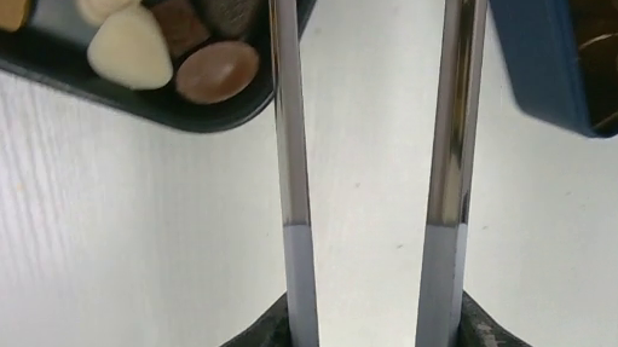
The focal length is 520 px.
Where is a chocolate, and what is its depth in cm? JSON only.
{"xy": [215, 73], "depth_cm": 22.9}
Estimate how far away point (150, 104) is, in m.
0.221
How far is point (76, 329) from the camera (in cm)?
26.8
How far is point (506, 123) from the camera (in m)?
0.327
